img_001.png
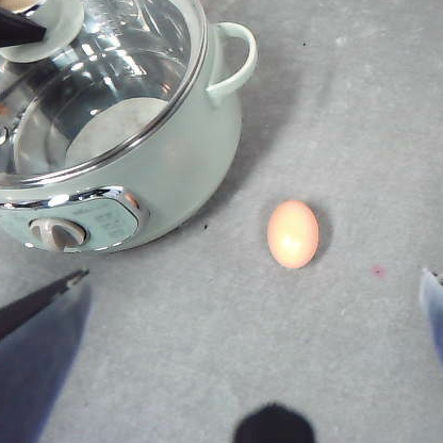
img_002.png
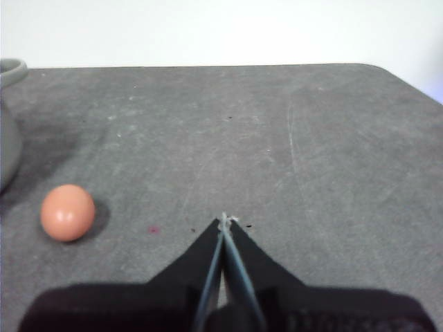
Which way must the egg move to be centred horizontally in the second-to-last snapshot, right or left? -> Left.
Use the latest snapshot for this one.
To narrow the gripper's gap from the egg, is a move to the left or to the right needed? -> Left.
